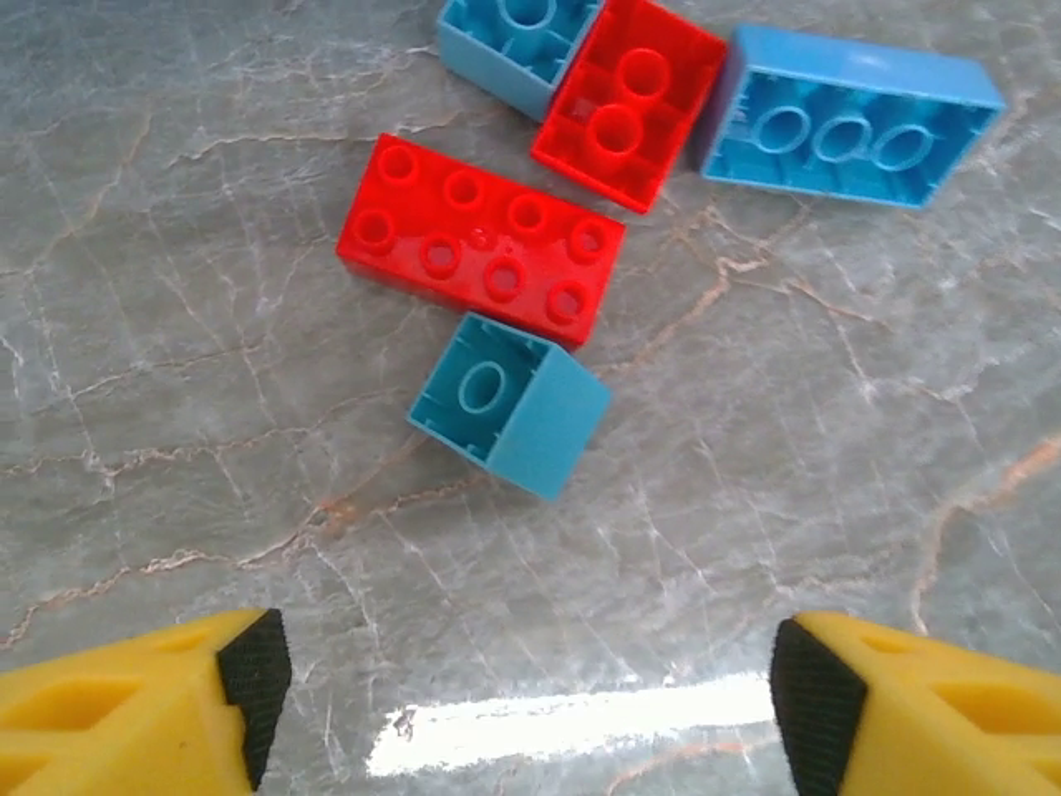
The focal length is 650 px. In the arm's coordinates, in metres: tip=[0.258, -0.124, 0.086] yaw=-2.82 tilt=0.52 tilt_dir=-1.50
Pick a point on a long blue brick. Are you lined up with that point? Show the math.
Long blue brick: pixel (852, 116)
Going straight down, the gripper lands at: (493, 548)
Gap right in the picture ~ 0.085 m
Gap up in the picture ~ 0.104 m
Picture right, in the arm's axes = (cos(yaw), sin(yaw)) = (cos(-2.82), sin(-2.82)) = (-0.949, -0.316)
Picture up, in the arm's axes = (-sin(yaw), cos(yaw)) = (0.316, -0.949)
Move = gap right * picture right + gap up * picture up = 0.085 * (-0.949, -0.316) + 0.104 * (0.316, -0.949) = (-0.048, -0.126) m
Target = tip + move = (0.258, -0.124) + (-0.048, -0.126) = (0.210, -0.250) m
Length of the move = sqrt((-0.048)**2 + (-0.126)**2) = 0.135 m
Lined up (within 0.02 m)? 0.135 >= 0.02, so no
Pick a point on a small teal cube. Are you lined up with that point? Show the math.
Small teal cube: pixel (508, 407)
Going straight down, the gripper lands at: (493, 548)
Gap right in the picture ~ 0.003 m
Gap up in the picture ~ 0.036 m
Picture right, in the arm's axes = (cos(yaw), sin(yaw)) = (cos(-2.82), sin(-2.82)) = (-0.949, -0.316)
Picture up, in the arm's axes = (-sin(yaw), cos(yaw)) = (0.316, -0.949)
Move = gap right * picture right + gap up * picture up = 0.003 * (-0.949, -0.316) + 0.036 * (0.316, -0.949) = (0.009, -0.035) m
Target = tip + move = (0.258, -0.124) + (0.009, -0.035) = (0.267, -0.159) m
Length of the move = sqrt(0.009**2 + (-0.035)**2) = 0.036 m
Lined up (within 0.02 m)? 0.036 >= 0.02, so no
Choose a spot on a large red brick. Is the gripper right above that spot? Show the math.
Large red brick: pixel (481, 239)
Going straight down, the gripper lands at: (493, 548)
Gap right in the picture ~ -0.003 m
Gap up in the picture ~ 0.076 m
Picture right, in the arm's axes = (cos(yaw), sin(yaw)) = (cos(-2.82), sin(-2.82)) = (-0.949, -0.316)
Picture up, in the arm's axes = (-sin(yaw), cos(yaw)) = (0.316, -0.949)
Move = gap right * picture right + gap up * picture up = -0.003 * (-0.949, -0.316) + 0.076 * (0.316, -0.949) = (0.027, -0.071) m
Target = tip + move = (0.258, -0.124) + (0.027, -0.071) = (0.285, -0.195) m
Length of the move = sqrt(0.027**2 + (-0.071)**2) = 0.076 m
Lined up (within 0.02 m)? 0.076 >= 0.02, so no
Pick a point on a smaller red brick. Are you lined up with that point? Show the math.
Smaller red brick: pixel (630, 105)
Going straight down, the gripper lands at: (493, 548)
Gap right in the picture ~ 0.033 m
Gap up in the picture ~ 0.109 m
Picture right, in the arm's axes = (cos(yaw), sin(yaw)) = (cos(-2.82), sin(-2.82)) = (-0.949, -0.316)
Picture up, in the arm's axes = (-sin(yaw), cos(yaw)) = (0.316, -0.949)
Move = gap right * picture right + gap up * picture up = 0.033 * (-0.949, -0.316) + 0.109 * (0.316, -0.949) = (0.003, -0.114) m
Target = tip + move = (0.258, -0.124) + (0.003, -0.114) = (0.261, -0.238) m
Length of the move = sqrt(0.003**2 + (-0.114)**2) = 0.114 m
Lined up (within 0.02 m)? 0.114 >= 0.02, so no
